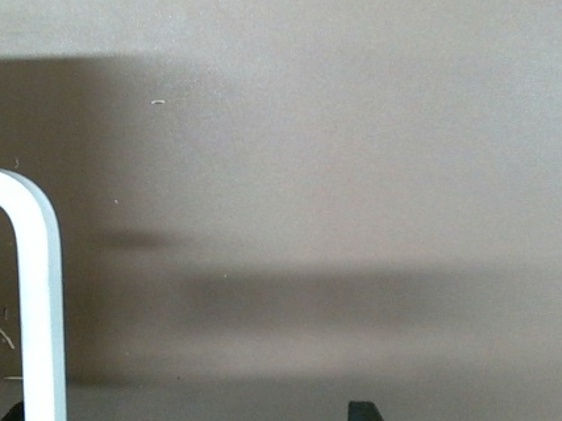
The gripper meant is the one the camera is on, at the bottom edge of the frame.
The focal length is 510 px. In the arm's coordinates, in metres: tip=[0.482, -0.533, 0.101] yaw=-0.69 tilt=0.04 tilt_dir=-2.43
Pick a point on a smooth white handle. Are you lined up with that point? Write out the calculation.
Smooth white handle: at (23, 201)
Going straight down, the gripper lands at: (212, 312)
Gap right in the image ≈ -0.039 m
Gap up in the image ≈ 0.071 m
Image right, in the arm's axes = (cos(yaw), sin(yaw)) = (cos(-0.69), sin(-0.69)) = (0.771, -0.637)
Image up, in the arm's axes = (-sin(yaw), cos(yaw)) = (0.637, 0.771)
Move = gap right × image right + gap up × image up = -0.039 × (0.771, -0.637) + 0.071 × (0.637, 0.771) = (0.015, 0.080) m
New position = tip + move = (0.482, -0.533) + (0.015, 0.080) = (0.497, -0.453) m
Length of the move = √(0.015² + 0.080²) = 0.081 m
Lined up (within 0.02 m)? 0.081 ≥ 0.02, so no
